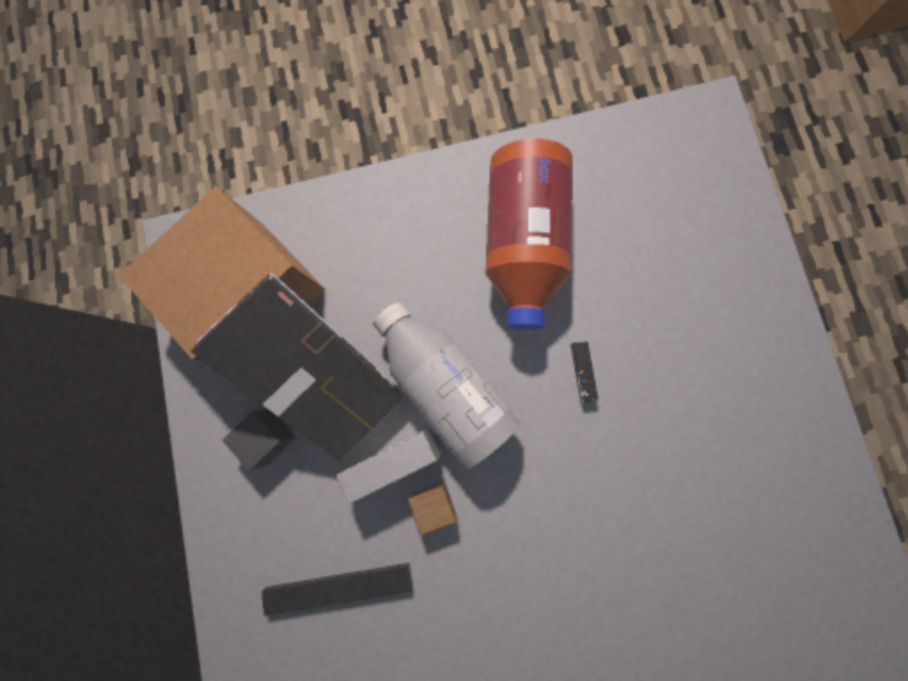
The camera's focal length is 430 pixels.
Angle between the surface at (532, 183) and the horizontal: 2°
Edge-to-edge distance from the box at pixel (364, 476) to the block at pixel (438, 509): 0.8 inches
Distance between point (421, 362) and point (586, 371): 5.6 inches
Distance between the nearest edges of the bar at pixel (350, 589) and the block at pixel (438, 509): 1.2 inches
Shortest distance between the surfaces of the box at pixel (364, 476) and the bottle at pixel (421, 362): 0.2 inches
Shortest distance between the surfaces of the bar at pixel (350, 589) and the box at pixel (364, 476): 2.5 inches
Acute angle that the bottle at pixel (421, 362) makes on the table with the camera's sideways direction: 51°
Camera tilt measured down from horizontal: 82°
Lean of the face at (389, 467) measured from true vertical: 90°
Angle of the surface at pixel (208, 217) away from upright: 90°
